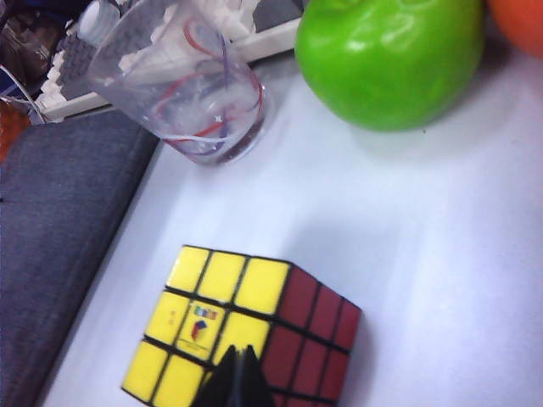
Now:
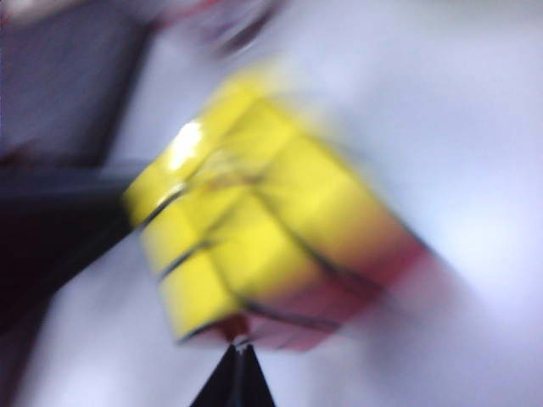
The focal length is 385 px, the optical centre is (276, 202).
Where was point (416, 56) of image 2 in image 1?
[324, 181]
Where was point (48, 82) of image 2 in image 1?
[49, 185]
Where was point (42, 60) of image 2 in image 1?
[45, 165]
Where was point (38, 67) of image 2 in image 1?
[41, 170]
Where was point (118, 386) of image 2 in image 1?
out of view
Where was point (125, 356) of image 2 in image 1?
out of view
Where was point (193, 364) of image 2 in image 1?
out of view
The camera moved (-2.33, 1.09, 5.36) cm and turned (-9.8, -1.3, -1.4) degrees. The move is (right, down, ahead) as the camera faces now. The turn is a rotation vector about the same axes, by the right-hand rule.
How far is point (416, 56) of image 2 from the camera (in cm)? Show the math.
Same point in image 1: (324, 181)
Lens distortion: small
Without the rotation = (324, 181) rotated by (9.8, 1.3, 1.4) degrees = (336, 115)
Parallax in x = 336 - 416 = -80 px
Pixels from centre = 336 - 276 = 60 px
Depth = (focal length · move right - pixels from centre · move ahead) / parallax = (385 · (-2.33) - 60 · 5.36) / (-80) = (-897.05 - 321.6) / (-80) = -1218.65 / (-80) = 15.2 cm
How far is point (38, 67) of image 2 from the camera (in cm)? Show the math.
Same point in image 1: (41, 170)
Lens distortion: small
Without the rotation = (41, 170) rotated by (9.8, 1.3, 1.4) degrees = (48, 97)
Parallax in y = 97 - 67 = 30 px
Pixels from centre = 97 - 202 = -105 px
Depth = (focal length · move down - pixels from centre · move ahead) / parallax = (385 · 1.09 - (-105) · 5.36) / 30 = (419.65 - (-562.8)) / 30 = 982.45 / 30 = 32.7 cm
